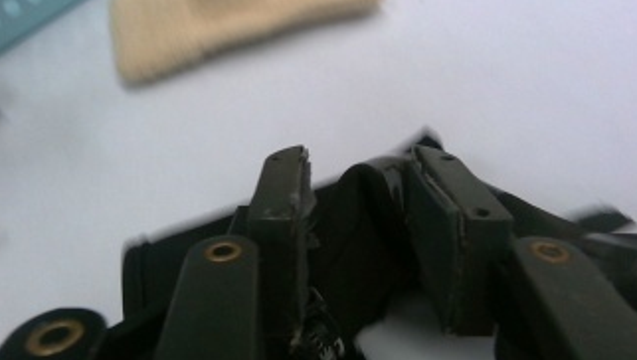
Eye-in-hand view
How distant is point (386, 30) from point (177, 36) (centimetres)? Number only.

12.3

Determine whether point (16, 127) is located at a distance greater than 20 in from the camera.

No.

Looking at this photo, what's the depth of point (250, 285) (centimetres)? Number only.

6.4

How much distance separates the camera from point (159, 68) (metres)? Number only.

0.245

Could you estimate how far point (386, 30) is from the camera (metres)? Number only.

0.252

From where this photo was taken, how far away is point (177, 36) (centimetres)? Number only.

24.4

